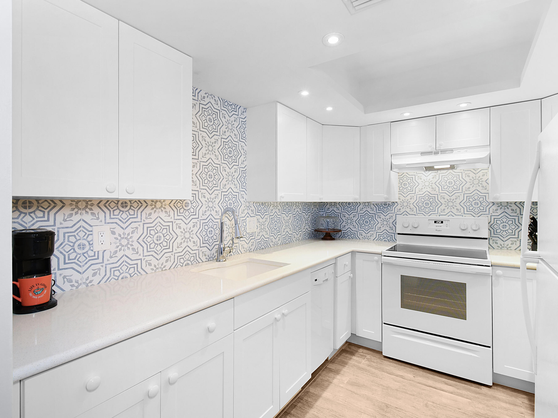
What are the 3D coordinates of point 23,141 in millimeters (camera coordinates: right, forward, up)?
(-894, 1004, 236)

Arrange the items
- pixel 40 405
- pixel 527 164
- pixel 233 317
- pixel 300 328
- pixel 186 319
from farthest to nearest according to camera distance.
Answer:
pixel 527 164, pixel 300 328, pixel 233 317, pixel 186 319, pixel 40 405

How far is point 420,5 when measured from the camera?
1.23 meters

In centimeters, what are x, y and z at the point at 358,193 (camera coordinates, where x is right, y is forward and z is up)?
(86, 311, 16)

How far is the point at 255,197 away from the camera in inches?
97.4

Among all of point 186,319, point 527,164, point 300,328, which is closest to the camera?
point 186,319

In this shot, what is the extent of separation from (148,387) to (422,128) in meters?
2.87

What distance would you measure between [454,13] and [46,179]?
181cm

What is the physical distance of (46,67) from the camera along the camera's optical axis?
1060 millimetres

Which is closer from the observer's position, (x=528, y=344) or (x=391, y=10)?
(x=391, y=10)

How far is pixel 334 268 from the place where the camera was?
2.41 metres

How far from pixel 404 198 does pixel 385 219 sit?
12.0 inches

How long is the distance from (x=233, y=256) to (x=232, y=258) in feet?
0.30

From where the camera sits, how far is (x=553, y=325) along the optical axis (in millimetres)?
889

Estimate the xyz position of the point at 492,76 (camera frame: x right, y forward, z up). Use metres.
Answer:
(1.65, 2.24, 1.02)

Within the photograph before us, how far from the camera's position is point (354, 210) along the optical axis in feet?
11.4

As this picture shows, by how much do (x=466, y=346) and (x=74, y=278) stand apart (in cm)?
265

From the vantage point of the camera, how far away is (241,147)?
245 centimetres

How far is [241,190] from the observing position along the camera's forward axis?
8.06ft

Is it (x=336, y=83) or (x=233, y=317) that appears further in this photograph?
(x=336, y=83)

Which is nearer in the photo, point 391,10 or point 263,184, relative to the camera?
point 391,10

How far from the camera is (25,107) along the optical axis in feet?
3.31

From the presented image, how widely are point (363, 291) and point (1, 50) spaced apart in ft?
8.95
